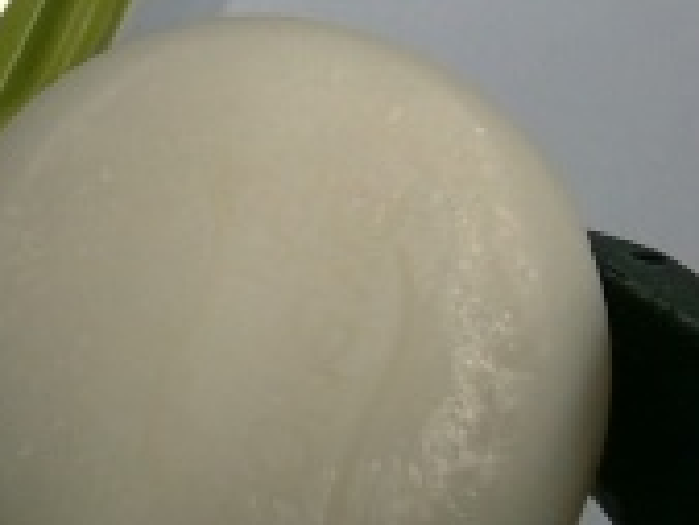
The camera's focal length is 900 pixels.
Guess how far the round cream-white soap bar at (x=262, y=361) is from the lens. Roughly is fine.
Answer: That's 0.07 metres.
i need the depth for the point at (x=527, y=51)
Roughly is fine.
Answer: 0.20 metres from the camera.
the depth at the point at (x=556, y=398)? Roughly is fine.
Answer: The depth is 0.08 metres.
